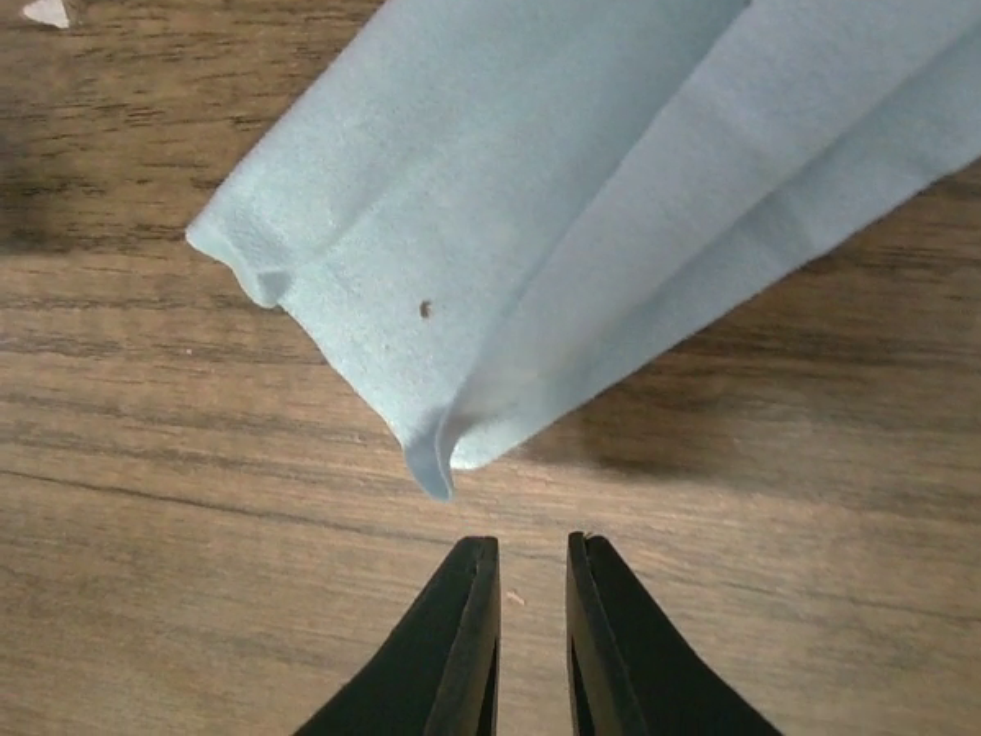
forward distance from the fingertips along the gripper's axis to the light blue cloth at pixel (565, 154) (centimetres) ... 2.1
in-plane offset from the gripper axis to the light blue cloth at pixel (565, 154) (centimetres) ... right 0.4, then up 5.7
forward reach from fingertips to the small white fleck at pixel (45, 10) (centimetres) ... 3.8
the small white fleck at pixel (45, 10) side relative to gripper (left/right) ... left
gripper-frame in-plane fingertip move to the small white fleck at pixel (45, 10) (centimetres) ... left 7.6, then up 7.6
